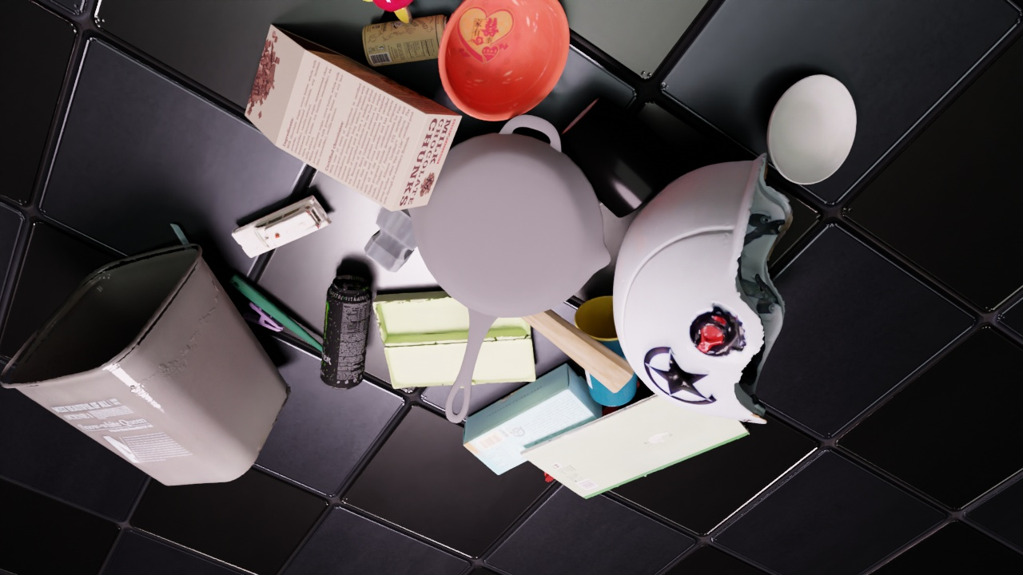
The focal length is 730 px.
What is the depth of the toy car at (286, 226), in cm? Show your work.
Opposite edges: (240, 246), (324, 209)
Actual span ≈ 10.2 cm
Span in the image = sqrt((324 - 240)^2 + (246 - 209)^2) = 92 px
Distance from the camera = focal length * actual span / span in the image = 730 * 10.2 / 92 = 80.9 cm
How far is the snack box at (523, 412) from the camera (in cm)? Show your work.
Opposite edges: (472, 454), (586, 386)
Actual span ≈ 17.3 cm
Span in the image = sqrt((586 - 472)^2 + (454 - 386)^2) = 133 px
Distance from the camera = focal length * actual span / span in the image = 730 * 17.3 / 133 = 95.0 cm
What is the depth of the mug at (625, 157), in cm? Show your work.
Opposite edges: (581, 111), (653, 195)
Actual span ≈ 11.2 cm
Span in the image = sqrt((653 - 581)^2 + (195 - 111)^2) = 111 px
Distance from the camera = focal length * actual span / span in the image = 730 * 11.2 / 111 = 73.7 cm
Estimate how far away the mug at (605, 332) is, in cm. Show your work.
Opposite edges: (587, 300), (619, 406)
Actual span ≈ 13.2 cm
Span in the image = sqrt((619 - 587)^2 + (406 - 300)^2) = 111 px
Distance from the camera = focal length * actual span / span in the image = 730 * 13.2 / 111 = 86.8 cm
